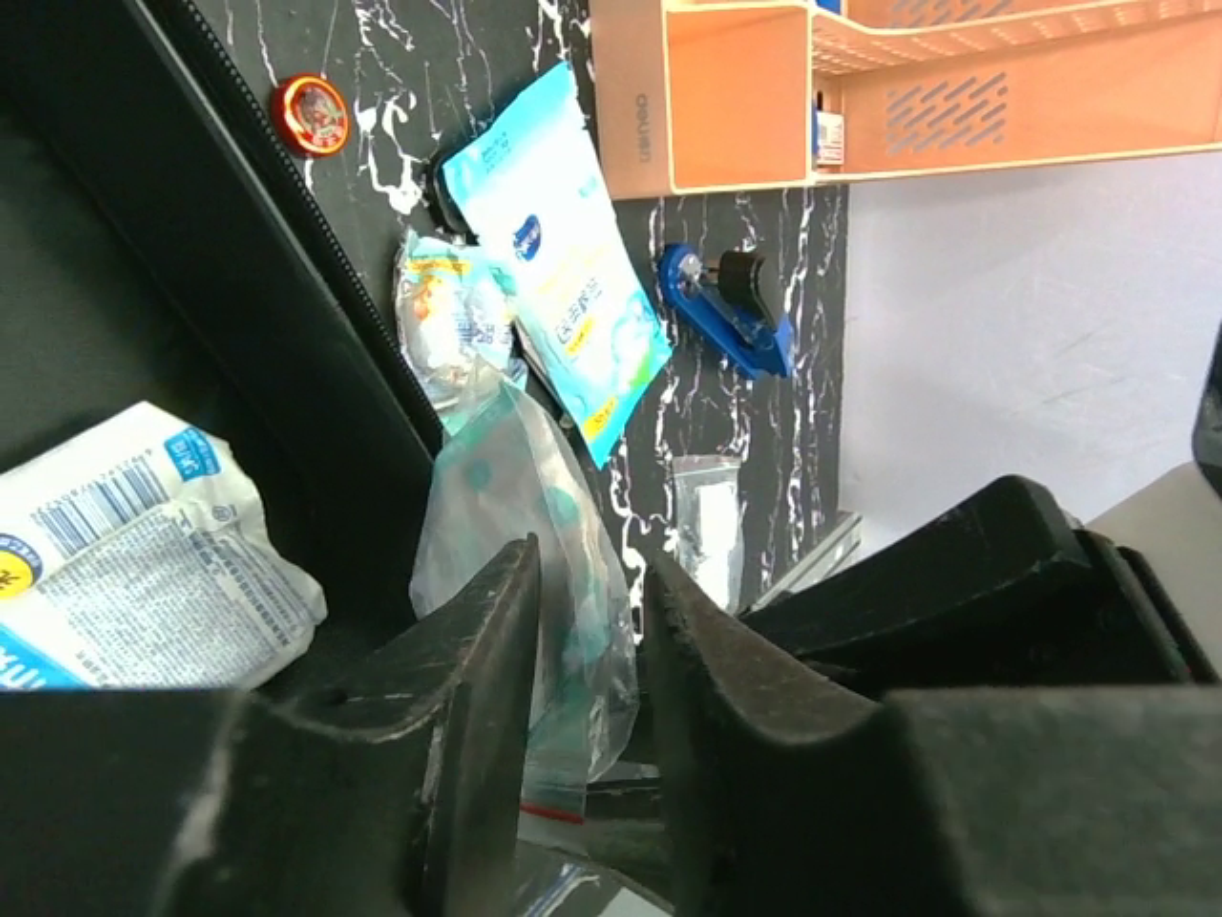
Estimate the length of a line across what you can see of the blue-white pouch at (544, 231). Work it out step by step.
Physical size: about 17.4 cm
Edge pixels: (503, 113), (618, 437)
Apparent size = sqrt((618 - 503)^2 + (437 - 113)^2) = 344 px
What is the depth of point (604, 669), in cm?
14.9
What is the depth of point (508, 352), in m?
0.33
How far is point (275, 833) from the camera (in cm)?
3.9
